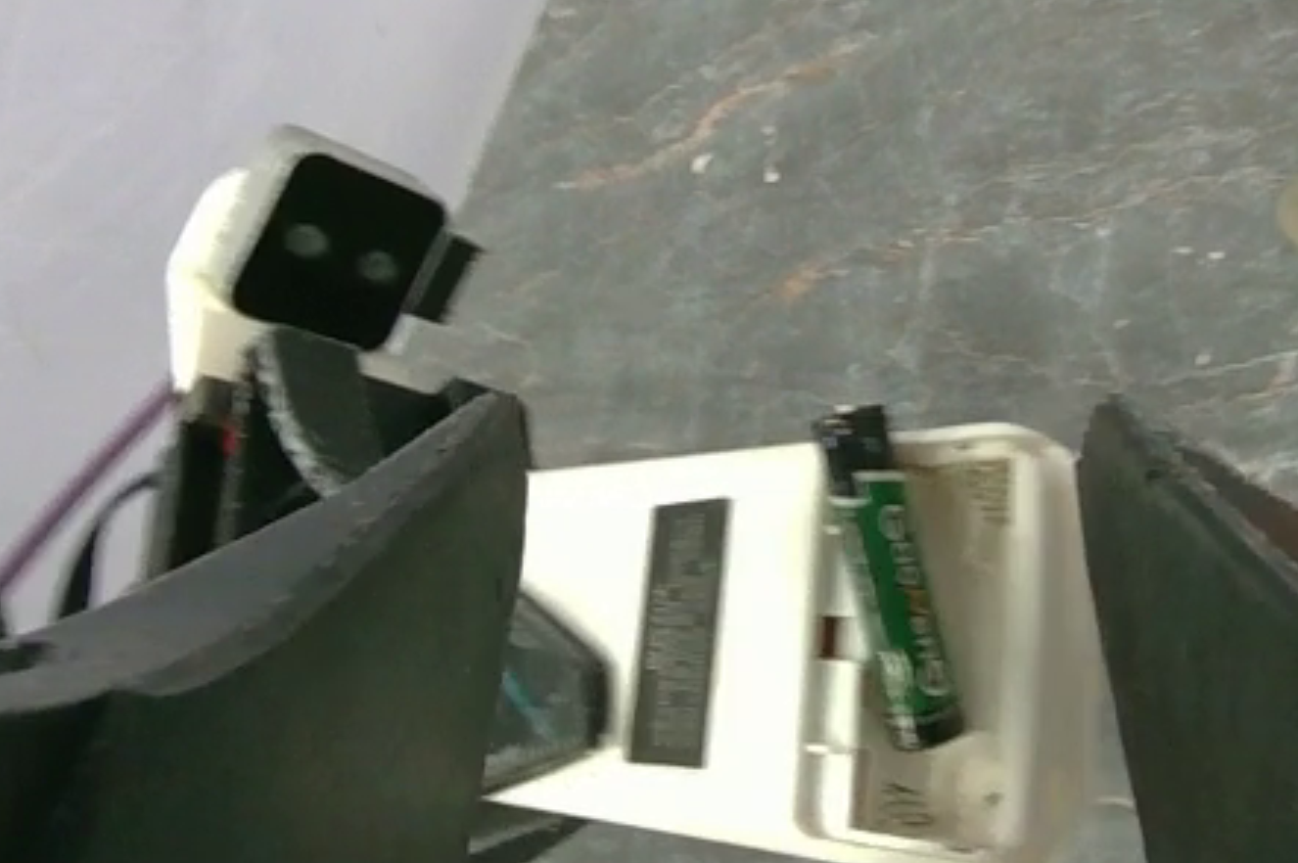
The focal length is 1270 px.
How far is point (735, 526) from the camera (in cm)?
17.8
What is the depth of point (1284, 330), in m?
0.354
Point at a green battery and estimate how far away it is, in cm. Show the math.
Location: (870, 485)
Edge pixels: (848, 410), (932, 746)
Apparent span = √((932 − 848)² + (746 − 410)²) = 346 px
Real span ≈ 4.2 cm
Distance = focal length × real span / apparent span = 1270 × 4.2 / 346 = 15.4 cm
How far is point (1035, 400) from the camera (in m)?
0.398
